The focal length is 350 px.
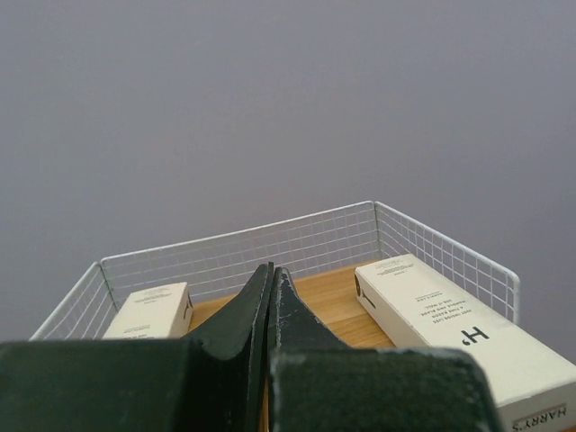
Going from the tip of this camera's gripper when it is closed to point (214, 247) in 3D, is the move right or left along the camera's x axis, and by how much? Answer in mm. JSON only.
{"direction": "left", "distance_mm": 73}

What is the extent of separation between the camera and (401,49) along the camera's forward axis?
412 millimetres

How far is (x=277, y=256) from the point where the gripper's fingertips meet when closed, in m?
0.232

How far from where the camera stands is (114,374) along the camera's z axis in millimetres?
31

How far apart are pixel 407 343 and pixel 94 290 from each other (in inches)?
10.83

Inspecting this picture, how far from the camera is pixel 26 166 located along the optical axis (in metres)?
0.365

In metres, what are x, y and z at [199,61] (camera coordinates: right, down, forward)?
(-0.101, -0.168, 0.372)

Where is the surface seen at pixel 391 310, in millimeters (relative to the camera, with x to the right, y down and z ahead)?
(71, 66, 252)

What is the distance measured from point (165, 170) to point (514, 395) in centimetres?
36.8

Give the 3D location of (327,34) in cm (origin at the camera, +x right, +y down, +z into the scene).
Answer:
(3.7, -20.7, 39.1)

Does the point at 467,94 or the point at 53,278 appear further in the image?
the point at 467,94

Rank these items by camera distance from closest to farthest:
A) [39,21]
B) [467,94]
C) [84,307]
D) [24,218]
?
[84,307], [39,21], [24,218], [467,94]

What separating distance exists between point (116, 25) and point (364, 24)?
26.4cm

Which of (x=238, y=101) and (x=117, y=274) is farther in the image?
(x=238, y=101)

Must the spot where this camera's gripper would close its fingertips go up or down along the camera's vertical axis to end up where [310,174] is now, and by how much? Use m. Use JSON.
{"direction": "up", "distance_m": 0.079}

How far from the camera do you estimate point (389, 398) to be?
0.030 metres

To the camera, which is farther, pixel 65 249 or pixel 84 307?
pixel 65 249

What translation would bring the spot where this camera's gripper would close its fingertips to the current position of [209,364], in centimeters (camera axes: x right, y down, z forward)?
(-0.1, -0.8, -10.9)

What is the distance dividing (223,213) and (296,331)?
1.158 ft

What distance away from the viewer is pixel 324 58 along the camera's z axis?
0.397 metres

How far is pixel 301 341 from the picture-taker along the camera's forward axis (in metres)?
0.076

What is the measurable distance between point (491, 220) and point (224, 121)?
0.399 metres

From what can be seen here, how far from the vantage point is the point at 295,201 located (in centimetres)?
43.7

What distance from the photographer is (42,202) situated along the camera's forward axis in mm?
378

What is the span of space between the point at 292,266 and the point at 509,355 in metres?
0.231

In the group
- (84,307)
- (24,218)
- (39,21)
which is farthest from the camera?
(24,218)

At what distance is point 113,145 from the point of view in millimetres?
378
